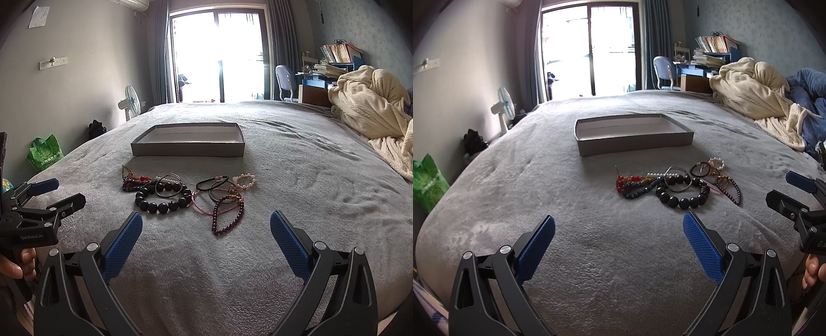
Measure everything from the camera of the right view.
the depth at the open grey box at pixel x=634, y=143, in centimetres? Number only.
35.1
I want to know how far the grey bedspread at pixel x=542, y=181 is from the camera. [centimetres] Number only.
26.1
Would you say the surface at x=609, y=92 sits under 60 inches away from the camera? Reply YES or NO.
NO
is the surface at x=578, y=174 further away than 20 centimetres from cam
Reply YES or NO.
YES
